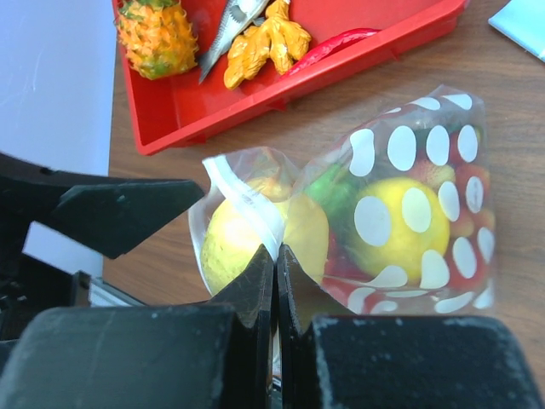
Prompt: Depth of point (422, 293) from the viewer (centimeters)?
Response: about 24.0 centimeters

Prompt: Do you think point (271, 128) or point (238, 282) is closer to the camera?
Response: point (238, 282)

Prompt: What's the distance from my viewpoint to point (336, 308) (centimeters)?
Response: about 7.9 centimeters

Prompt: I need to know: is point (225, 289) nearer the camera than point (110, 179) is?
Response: yep

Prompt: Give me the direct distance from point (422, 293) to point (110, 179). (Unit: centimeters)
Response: about 21.9 centimeters

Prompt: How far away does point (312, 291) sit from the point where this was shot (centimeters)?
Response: about 9.2 centimeters

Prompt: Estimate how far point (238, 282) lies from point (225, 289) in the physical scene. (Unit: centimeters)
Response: about 0.6 centimeters

